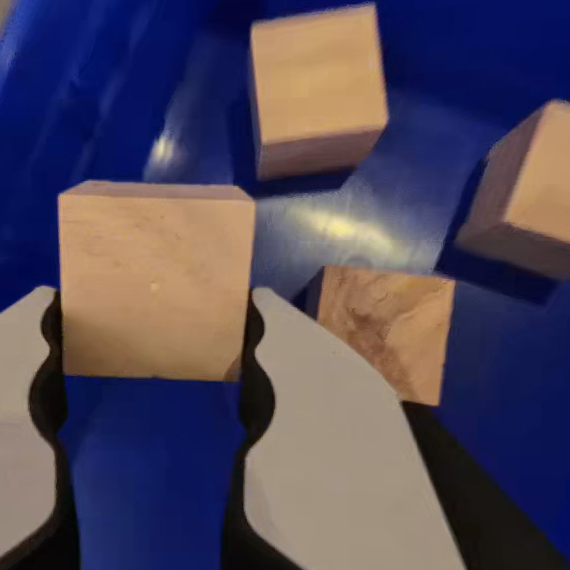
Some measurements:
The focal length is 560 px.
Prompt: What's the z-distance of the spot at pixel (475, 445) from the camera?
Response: 21.9 cm

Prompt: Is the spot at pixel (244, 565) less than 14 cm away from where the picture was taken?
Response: yes

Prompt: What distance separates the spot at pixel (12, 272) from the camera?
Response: 15.0 cm

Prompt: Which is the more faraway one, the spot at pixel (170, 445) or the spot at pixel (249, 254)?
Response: the spot at pixel (170, 445)

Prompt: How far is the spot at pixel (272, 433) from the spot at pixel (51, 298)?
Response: 5.7 cm

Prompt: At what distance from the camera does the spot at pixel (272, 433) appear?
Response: 8.5 cm

